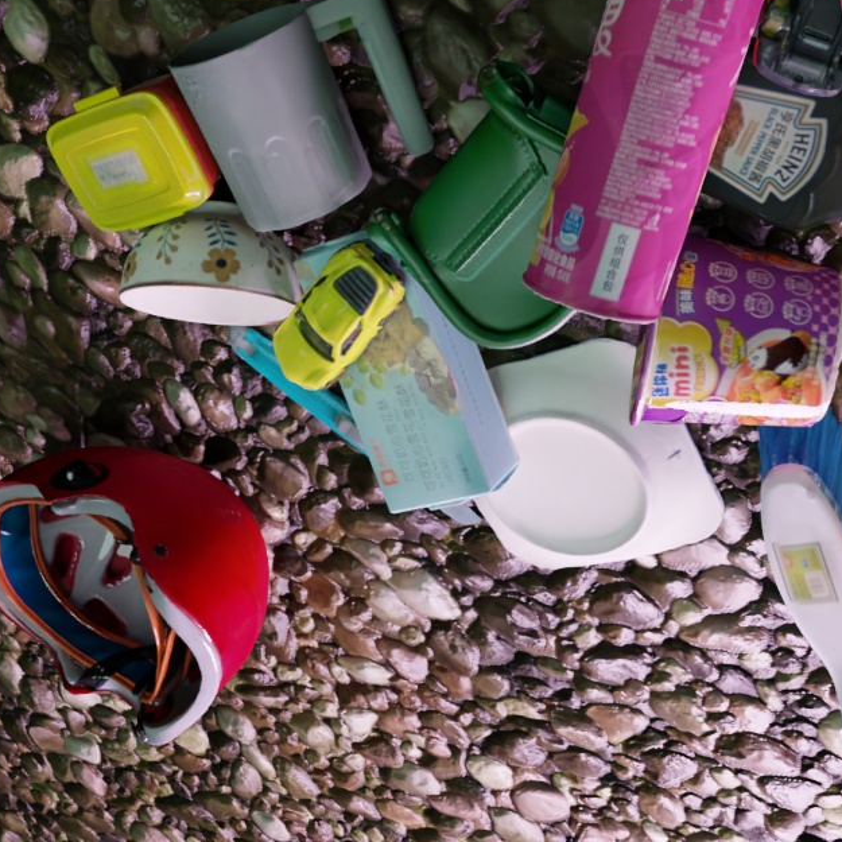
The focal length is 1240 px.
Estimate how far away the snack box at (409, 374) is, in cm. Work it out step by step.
Edges: (356, 237), (448, 508)
True size ≈ 17.4 cm
Size in the image = √((448 - 356)² + (508 - 237)²) = 286 px
Distance = focal length · true size / size in the image = 1240 · 17.4 / 286 = 75.4 cm
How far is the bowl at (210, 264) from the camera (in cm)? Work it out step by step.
Edges: (120, 279), (299, 279)
True size ≈ 11.1 cm
Size in the image = 299 - 120 = 179 px
Distance = focal length · true size / size in the image = 1240 · 11.1 / 179 = 76.9 cm
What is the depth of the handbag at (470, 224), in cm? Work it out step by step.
Edges: (570, 110), (429, 295)
True size ≈ 12.5 cm
Size in the image = √((570 - 429)² + (295 - 110)²) = 233 px
Distance = focal length · true size / size in the image = 1240 · 12.5 / 233 = 66.5 cm
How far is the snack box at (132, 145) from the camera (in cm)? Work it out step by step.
Edges: (99, 92), (165, 221)
True size ≈ 8.6 cm
Size in the image = √((165 - 99)² + (221 - 92)²) = 145 px
Distance = focal length · true size / size in the image = 1240 · 8.6 / 145 = 73.5 cm
